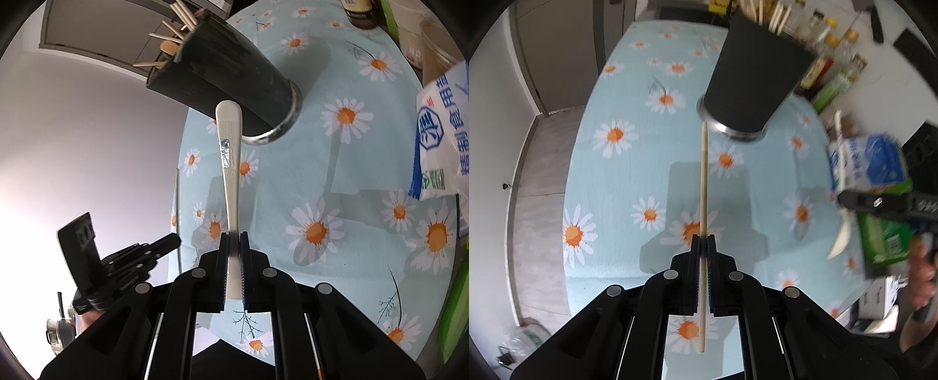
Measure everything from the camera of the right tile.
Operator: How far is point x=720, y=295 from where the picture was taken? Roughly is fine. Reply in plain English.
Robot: The range from the camera to point x=720, y=295 is 0.07 m.
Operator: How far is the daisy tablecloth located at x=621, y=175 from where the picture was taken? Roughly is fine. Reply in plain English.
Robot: The range from the camera to the daisy tablecloth located at x=621, y=175 is 0.19 m.
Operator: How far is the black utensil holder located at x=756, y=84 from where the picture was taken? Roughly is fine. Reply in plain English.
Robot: The range from the camera to the black utensil holder located at x=756, y=84 is 0.16 m.
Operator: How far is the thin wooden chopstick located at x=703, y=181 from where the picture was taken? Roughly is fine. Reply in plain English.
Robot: The range from the camera to the thin wooden chopstick located at x=703, y=181 is 0.14 m.
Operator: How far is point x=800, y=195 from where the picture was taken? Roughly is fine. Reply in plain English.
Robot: The range from the camera to point x=800, y=195 is 0.24 m.
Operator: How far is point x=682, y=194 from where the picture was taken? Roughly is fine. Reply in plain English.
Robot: The range from the camera to point x=682, y=194 is 0.20 m.
